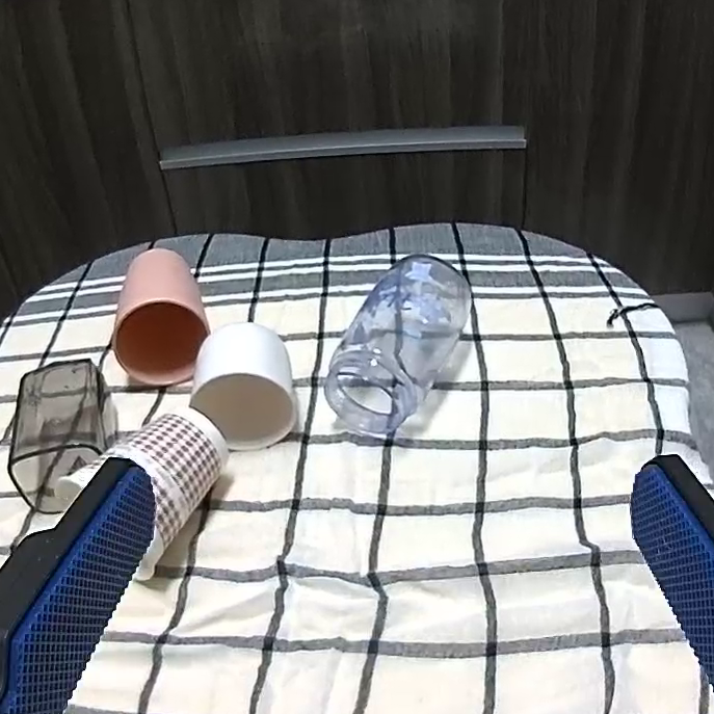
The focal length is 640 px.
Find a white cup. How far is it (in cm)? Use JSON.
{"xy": [244, 381], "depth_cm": 38.1}
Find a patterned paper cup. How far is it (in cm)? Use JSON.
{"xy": [179, 457], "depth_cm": 34.3}
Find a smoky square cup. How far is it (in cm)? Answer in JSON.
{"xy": [54, 413], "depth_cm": 37.2}
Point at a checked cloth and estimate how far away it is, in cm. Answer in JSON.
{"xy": [382, 613], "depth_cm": 30.9}
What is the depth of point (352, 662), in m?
0.285
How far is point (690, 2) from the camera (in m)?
0.834
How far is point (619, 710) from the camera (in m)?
0.248
